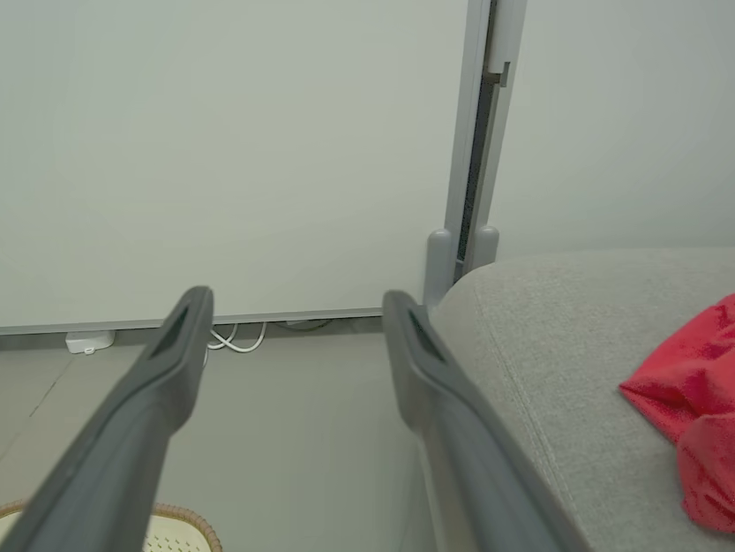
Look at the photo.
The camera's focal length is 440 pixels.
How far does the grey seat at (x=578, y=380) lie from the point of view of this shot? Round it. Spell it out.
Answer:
Thirty-three centimetres.
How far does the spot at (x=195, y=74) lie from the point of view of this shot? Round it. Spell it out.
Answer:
Fifty-nine centimetres.
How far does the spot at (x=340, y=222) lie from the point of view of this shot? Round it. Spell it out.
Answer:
Seventy-four centimetres.
